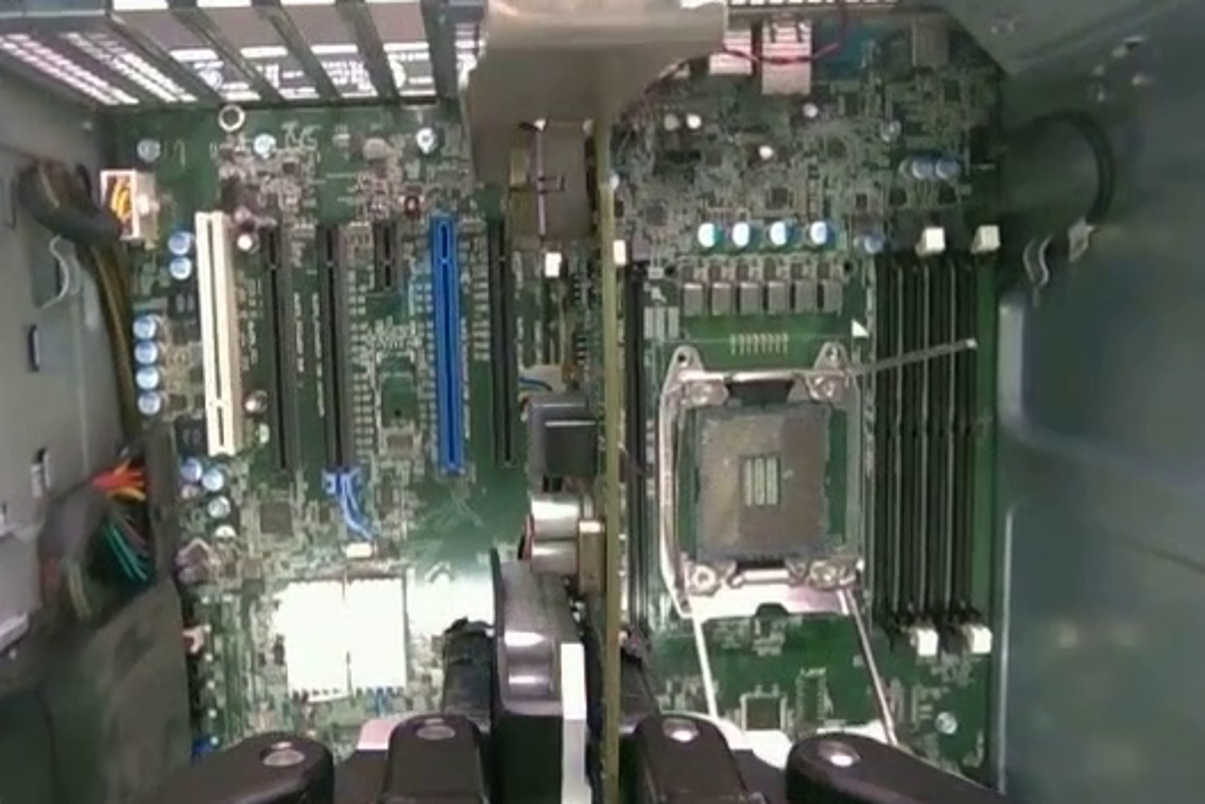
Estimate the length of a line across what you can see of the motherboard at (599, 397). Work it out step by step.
Real size: about 31.6 cm
Endpoints: (140, 397), (991, 397)
Size in pixels = 991 - 140 = 851 px
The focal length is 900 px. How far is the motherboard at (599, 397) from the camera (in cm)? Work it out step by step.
Depth = focal length * real size / size in pixels = 900 * 31.6 / 851 = 33.4 cm
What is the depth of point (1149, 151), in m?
0.255
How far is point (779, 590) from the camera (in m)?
0.335
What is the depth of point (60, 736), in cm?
22.6
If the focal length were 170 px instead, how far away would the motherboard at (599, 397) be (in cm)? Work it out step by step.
Depth = focal length * real size / size in pixels = 170 * 31.6 / 851 = 6.3 cm
